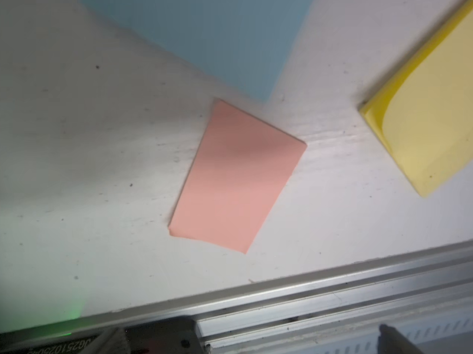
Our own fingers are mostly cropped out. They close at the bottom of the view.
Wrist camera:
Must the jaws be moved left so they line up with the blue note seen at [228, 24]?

Yes.

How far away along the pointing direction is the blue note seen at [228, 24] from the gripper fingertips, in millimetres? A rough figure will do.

56 millimeters.

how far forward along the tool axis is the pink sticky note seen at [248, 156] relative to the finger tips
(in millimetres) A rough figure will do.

64 millimeters.

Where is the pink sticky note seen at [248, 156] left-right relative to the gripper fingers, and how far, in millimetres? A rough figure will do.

Left: 5 millimeters.

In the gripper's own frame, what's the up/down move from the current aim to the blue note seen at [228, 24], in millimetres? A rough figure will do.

Up: 101 millimeters.

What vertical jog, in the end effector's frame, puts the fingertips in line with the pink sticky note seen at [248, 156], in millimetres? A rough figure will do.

Up: 47 millimeters.

